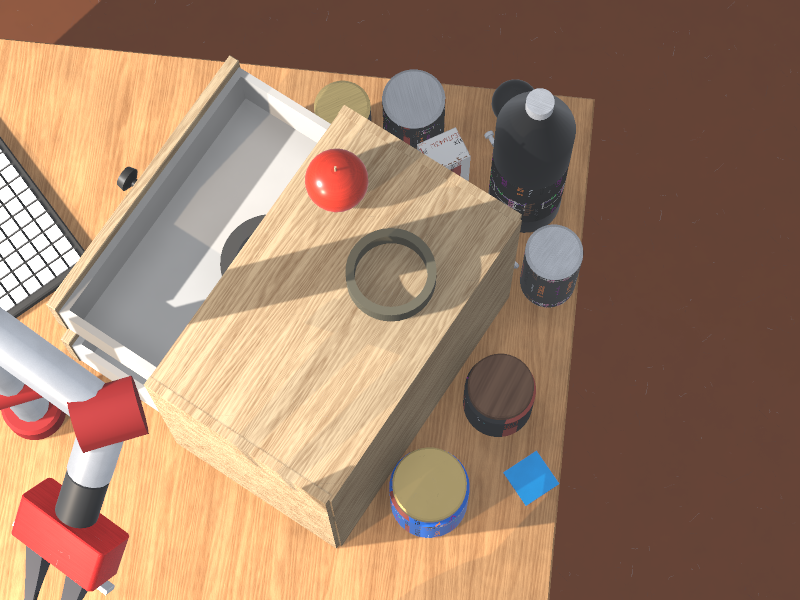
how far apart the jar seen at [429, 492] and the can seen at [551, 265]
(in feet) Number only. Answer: 1.0
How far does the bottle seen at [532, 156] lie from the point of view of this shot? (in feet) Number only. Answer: 6.9
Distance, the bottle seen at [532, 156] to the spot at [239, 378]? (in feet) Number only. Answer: 1.3
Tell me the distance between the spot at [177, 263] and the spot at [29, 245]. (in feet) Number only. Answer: 0.9
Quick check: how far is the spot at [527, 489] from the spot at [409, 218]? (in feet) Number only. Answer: 1.3
